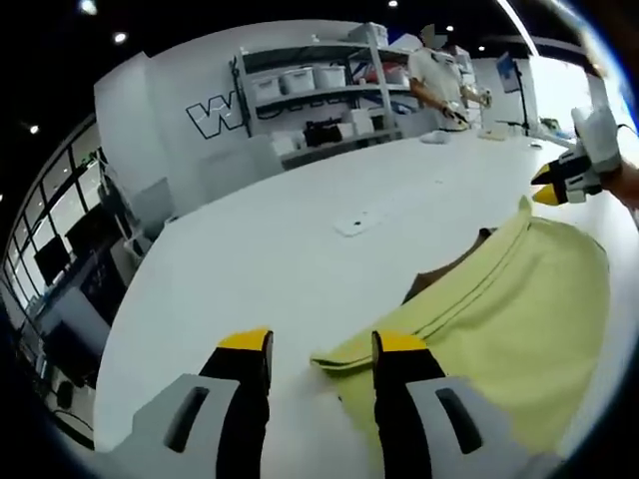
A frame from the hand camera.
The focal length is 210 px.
- How far is the point at (267, 120) beyond the brown template at (439, 272) as seen from the camera, in m? Use a full sentence.
- Depth-wise, the point at (267, 120) exceeds the brown template at (439, 272) by 1.907 metres.
- How far is the point at (170, 149) beyond the white table at (279, 249) as seen from the camera, in m? Use a full sentence.
- Depth-wise, the point at (170, 149) exceeds the white table at (279, 249) by 1.385 metres.
- How far is the point at (413, 291) beyond the point at (320, 409) as seen from the camera, in m? Use a full sentence.
- Depth-wise, the point at (413, 291) exceeds the point at (320, 409) by 0.065 metres.
- How far is the point at (160, 197) beyond the point at (153, 297) as seen from the camera, in m? Use a full sentence.
- Depth-wise, the point at (160, 197) exceeds the point at (153, 297) by 1.198 metres.
- Does the point at (146, 237) sit beyond the 0.6 metres mark from the camera?
- Yes
